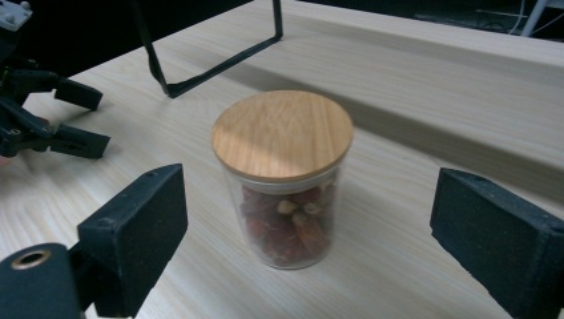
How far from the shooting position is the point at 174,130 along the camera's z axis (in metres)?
0.288

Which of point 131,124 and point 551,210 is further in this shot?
point 131,124

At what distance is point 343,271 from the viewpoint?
17.4cm

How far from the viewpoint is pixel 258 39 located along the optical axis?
44.2cm

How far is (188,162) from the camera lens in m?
0.253

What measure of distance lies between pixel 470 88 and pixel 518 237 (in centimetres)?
29.9

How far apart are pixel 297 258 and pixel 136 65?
1.219 ft

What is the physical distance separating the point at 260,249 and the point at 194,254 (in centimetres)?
4.9

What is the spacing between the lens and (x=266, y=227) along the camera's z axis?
150 millimetres

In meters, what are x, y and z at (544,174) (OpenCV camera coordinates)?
(0.199, 0.011, 0.215)

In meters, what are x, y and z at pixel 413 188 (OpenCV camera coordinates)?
(0.099, 0.021, 0.216)

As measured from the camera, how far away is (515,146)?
23.9 cm

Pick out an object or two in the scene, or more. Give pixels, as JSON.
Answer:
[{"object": "short glass jar", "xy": [282, 180]}]

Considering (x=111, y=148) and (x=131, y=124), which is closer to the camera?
(x=111, y=148)

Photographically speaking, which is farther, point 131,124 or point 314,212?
point 131,124

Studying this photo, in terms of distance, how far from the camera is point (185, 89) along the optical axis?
1.121 feet

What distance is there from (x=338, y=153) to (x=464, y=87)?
26.5cm

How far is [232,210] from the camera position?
21.3 centimetres
